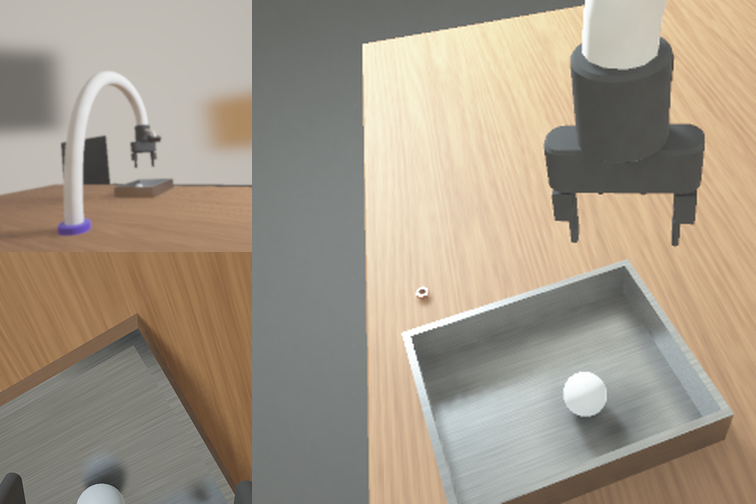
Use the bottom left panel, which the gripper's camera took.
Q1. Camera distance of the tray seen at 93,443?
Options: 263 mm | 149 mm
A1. 263 mm

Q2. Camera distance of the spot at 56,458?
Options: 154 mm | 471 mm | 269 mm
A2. 269 mm

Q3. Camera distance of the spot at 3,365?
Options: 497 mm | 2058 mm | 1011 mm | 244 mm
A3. 244 mm

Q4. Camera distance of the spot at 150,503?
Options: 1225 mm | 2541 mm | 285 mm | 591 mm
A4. 285 mm

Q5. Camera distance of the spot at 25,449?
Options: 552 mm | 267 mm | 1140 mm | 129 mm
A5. 267 mm

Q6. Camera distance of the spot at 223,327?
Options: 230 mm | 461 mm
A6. 230 mm

